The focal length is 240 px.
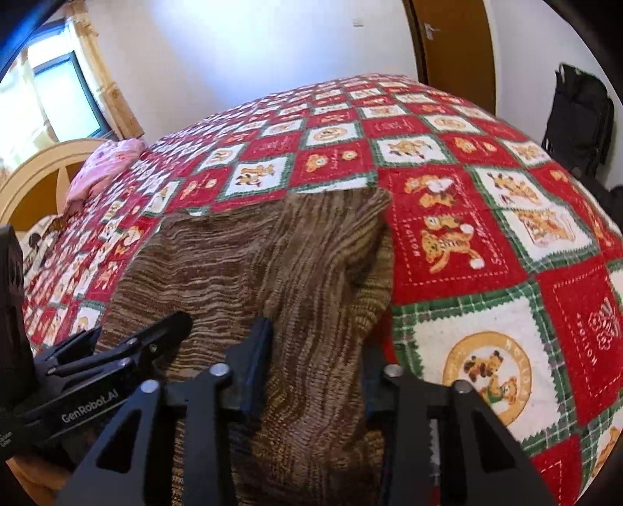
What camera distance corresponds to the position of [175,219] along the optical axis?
0.196 meters

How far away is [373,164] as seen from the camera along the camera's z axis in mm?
231

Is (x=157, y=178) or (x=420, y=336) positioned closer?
(x=420, y=336)

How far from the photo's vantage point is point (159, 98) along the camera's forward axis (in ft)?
5.079

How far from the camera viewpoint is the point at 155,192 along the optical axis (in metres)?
0.386

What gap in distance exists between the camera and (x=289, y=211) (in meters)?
0.157

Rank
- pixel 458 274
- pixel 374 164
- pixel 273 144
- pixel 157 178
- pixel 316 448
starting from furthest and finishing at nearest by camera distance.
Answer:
pixel 157 178
pixel 273 144
pixel 374 164
pixel 458 274
pixel 316 448

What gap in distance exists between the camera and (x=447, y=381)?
8.8 cm

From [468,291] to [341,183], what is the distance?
15.5 centimetres

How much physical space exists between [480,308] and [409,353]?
4.9 cm

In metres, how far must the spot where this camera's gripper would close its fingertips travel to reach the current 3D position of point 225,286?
0.057

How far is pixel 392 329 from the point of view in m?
0.116

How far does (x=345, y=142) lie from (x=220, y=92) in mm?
2077

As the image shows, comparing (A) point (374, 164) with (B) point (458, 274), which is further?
(A) point (374, 164)

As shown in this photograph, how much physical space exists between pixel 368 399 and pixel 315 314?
0.047 meters

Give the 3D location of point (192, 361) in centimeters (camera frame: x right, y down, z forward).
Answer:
(-6.3, 5.3, 11.6)

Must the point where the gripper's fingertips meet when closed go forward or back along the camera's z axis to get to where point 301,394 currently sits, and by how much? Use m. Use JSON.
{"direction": "back", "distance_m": 0.041}

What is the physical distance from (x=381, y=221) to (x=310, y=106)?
20.70 inches

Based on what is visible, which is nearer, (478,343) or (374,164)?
(478,343)

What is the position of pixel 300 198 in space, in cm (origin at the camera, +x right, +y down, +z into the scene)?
(-0.3, -4.7, 16.1)

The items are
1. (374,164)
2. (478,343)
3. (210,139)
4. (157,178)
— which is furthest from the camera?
(210,139)

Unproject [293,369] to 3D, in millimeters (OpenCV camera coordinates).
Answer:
(-5, 44, 95)

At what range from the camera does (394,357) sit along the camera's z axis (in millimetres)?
107

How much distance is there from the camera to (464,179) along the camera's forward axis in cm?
17.9

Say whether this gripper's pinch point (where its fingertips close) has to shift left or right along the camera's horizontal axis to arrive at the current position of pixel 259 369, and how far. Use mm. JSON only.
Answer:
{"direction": "left", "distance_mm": 18}

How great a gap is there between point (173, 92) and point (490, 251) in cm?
253.9

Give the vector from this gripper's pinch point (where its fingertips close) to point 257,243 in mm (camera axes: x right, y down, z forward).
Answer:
(-31, -51, 22)
